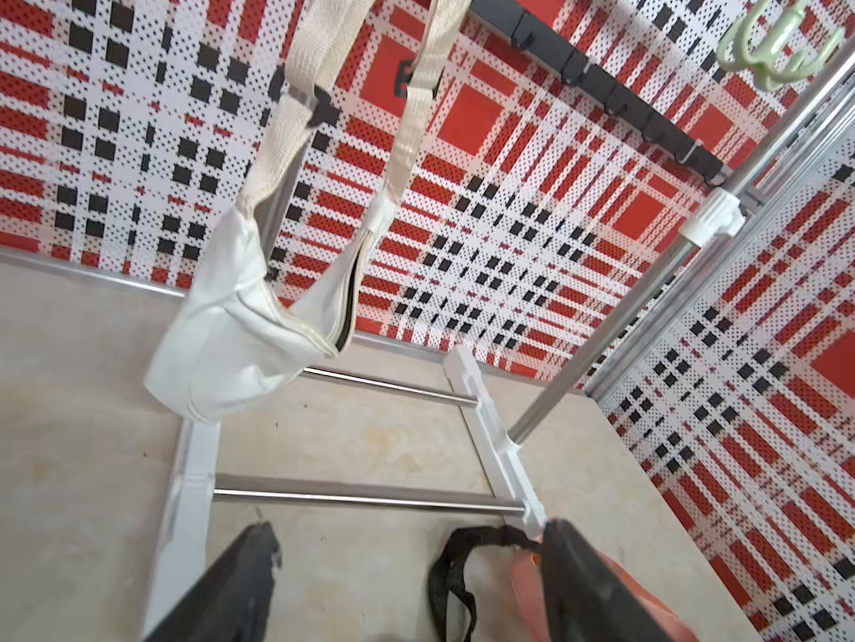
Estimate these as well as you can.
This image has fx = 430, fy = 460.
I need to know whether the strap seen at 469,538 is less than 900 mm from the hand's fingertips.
Yes
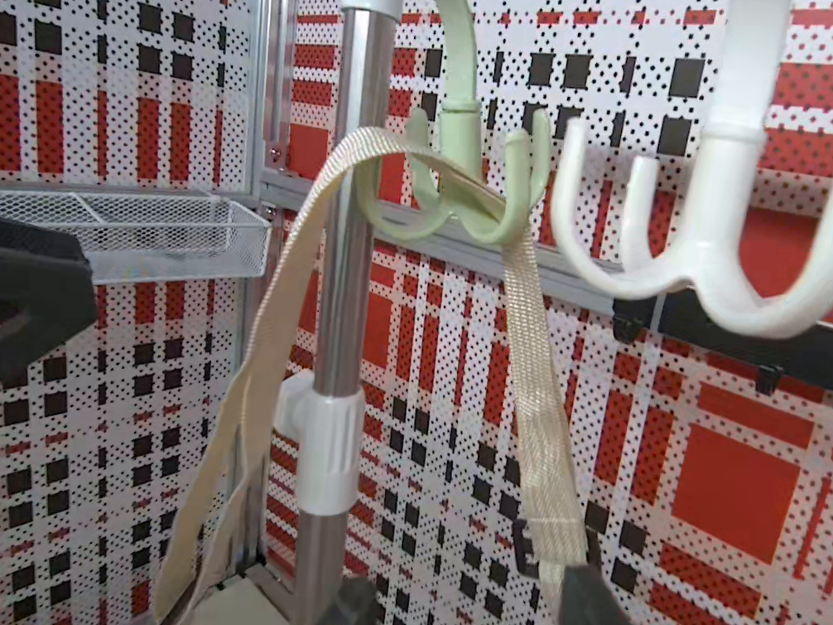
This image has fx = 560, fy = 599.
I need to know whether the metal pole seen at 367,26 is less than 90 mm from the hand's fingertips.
No
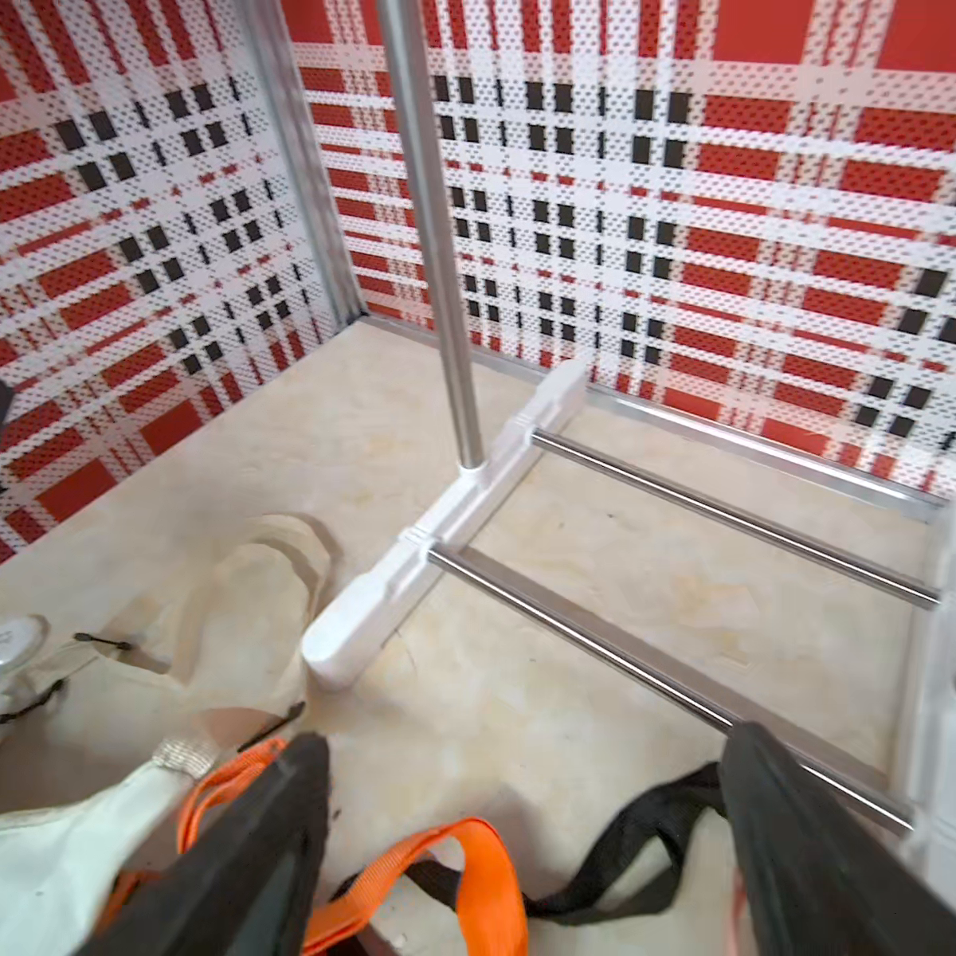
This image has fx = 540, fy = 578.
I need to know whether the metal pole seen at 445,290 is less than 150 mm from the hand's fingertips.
No
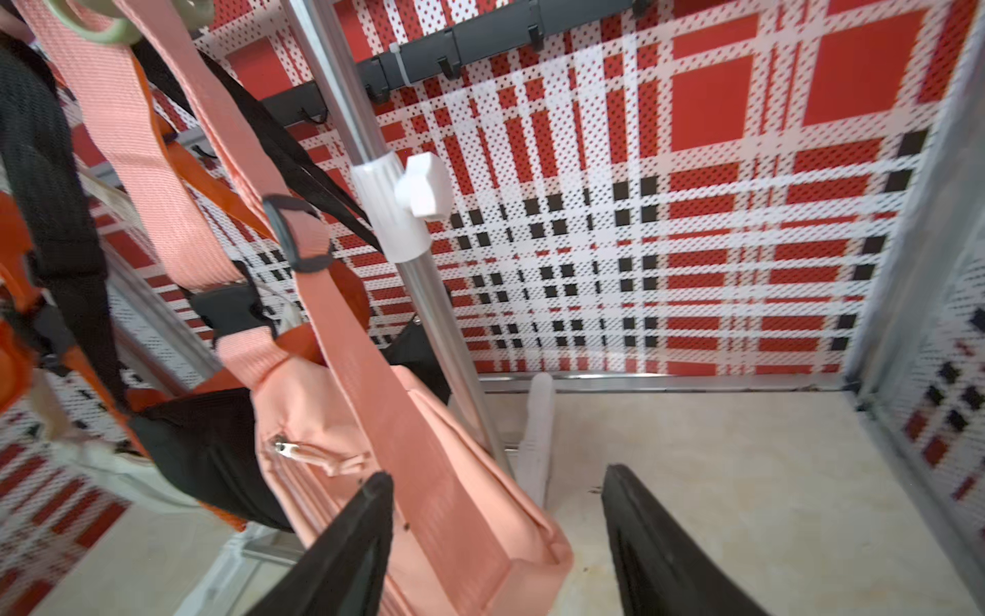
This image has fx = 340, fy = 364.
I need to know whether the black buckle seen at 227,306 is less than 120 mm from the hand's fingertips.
No
